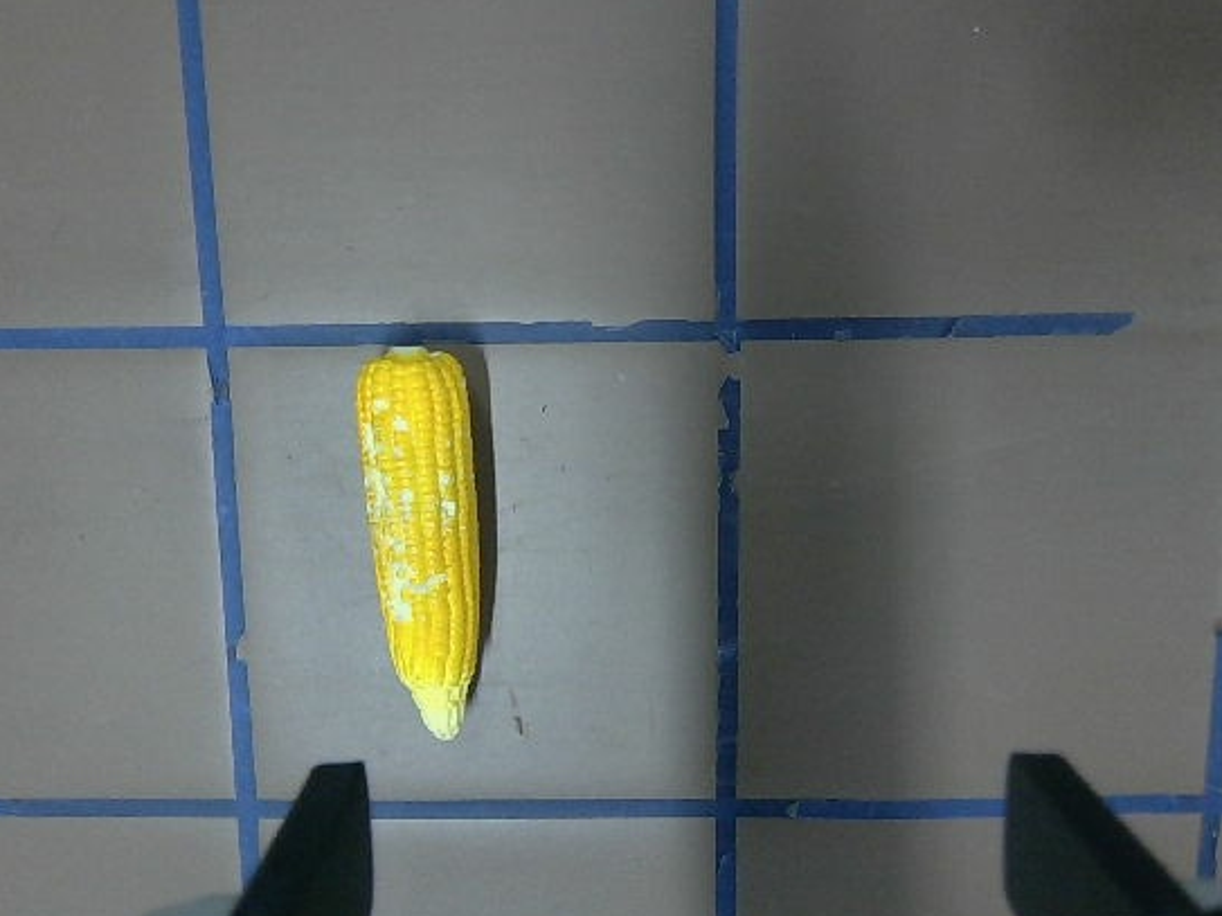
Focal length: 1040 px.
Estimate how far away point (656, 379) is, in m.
0.485
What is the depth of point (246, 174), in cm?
47.2
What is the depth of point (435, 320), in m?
0.482
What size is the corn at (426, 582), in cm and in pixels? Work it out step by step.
True size ≈ 18.0 cm
Endpoints: (409, 350), (438, 736)
Apparent size = sqrt((438 - 409)^2 + (736 - 350)^2) = 387 px
